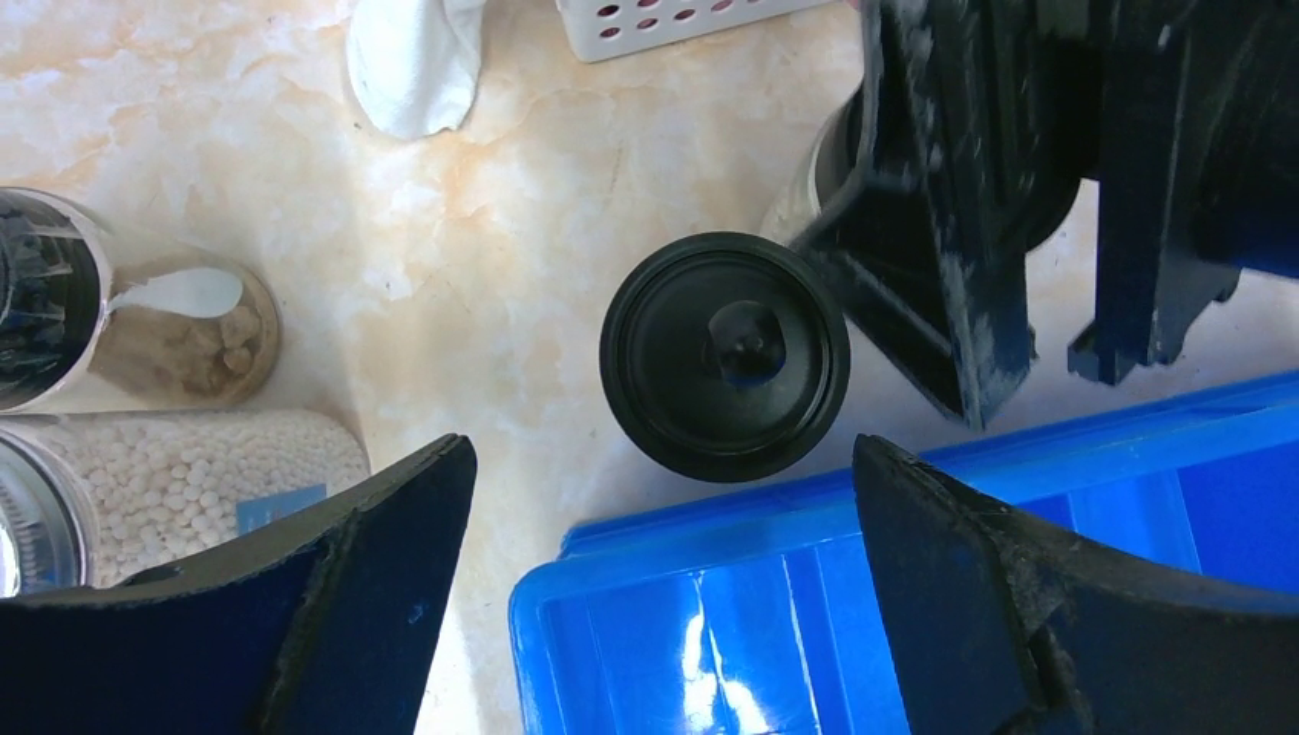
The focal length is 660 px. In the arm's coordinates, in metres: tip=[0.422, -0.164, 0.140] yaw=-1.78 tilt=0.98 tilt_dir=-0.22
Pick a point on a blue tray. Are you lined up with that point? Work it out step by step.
Blue tray: pixel (696, 627)
Where the gripper would land, going straight down: (659, 453)
Offset right in the image ≈ 0.018 m
Offset up in the image ≈ -0.069 m
Image right, in the arm's axes = (cos(yaw), sin(yaw)) = (cos(-1.78), sin(-1.78)) = (-0.208, -0.978)
Image up, in the arm's axes = (-sin(yaw), cos(yaw)) = (0.978, -0.208)
Move = offset right * image right + offset up * image up = 0.018 * (-0.208, -0.978) + (-0.069) * (0.978, -0.208) = (-0.071, -0.003) m
Goal = tip + move = (0.422, -0.164) + (-0.071, -0.003) = (0.351, -0.167) m
Length of the move = sqrt((-0.071)^2 + (-0.003)^2) = 0.071 m
Lined up (within 0.02 m)? 0.071 >= 0.02, so no
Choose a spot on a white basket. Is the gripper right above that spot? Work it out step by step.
White basket: pixel (628, 34)
Where the gripper would land, going straight down: (659, 453)
Offset right in the image ≈ -0.011 m
Offset up in the image ≈ 0.161 m
Image right, in the arm's axes = (cos(yaw), sin(yaw)) = (cos(-1.78), sin(-1.78)) = (-0.208, -0.978)
Image up, in the arm's axes = (-sin(yaw), cos(yaw)) = (0.978, -0.208)
Move = offset right * image right + offset up * image up = -0.011 * (-0.208, -0.978) + 0.161 * (0.978, -0.208) = (0.160, -0.023) m
Goal = tip + move = (0.422, -0.164) + (0.160, -0.023) = (0.582, -0.187) m
Length of the move = sqrt(0.160^2 + (-0.023)^2) = 0.162 m
Lined up (within 0.02 m)? 0.162 >= 0.02, so no
